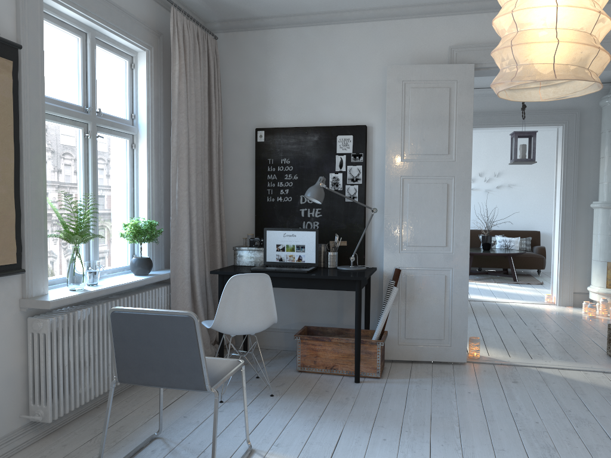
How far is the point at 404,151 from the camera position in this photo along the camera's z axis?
4.14 m

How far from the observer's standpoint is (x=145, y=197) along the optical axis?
387cm

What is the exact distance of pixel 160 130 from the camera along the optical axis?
398 centimetres

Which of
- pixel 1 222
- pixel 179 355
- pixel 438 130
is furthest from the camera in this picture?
pixel 438 130

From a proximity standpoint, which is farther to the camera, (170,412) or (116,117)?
(116,117)

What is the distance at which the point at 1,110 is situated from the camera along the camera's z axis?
8.23ft

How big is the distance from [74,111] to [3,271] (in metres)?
1.12

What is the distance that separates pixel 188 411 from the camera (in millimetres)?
3187

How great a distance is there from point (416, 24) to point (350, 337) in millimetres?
2541

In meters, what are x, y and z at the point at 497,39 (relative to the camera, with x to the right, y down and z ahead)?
(1.48, -1.53, 4.07)

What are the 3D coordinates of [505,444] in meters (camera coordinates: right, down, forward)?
(1.05, 1.08, 2.77)

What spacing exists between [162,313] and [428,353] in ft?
8.58

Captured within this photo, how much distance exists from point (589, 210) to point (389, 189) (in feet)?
12.9

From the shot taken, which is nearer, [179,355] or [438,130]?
[179,355]

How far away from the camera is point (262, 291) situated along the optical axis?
3.35 metres

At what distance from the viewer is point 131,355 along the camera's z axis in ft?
7.57

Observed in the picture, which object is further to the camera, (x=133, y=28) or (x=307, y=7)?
(x=307, y=7)

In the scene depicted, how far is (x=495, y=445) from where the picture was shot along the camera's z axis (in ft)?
9.06

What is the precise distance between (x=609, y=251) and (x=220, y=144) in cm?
473

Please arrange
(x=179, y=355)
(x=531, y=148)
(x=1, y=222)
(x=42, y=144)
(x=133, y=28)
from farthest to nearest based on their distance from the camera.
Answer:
(x=531, y=148) → (x=133, y=28) → (x=42, y=144) → (x=1, y=222) → (x=179, y=355)

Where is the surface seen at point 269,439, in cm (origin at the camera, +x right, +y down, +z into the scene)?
(-19, 107, 280)

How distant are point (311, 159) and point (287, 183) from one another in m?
0.29

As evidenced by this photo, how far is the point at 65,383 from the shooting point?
2.84 meters
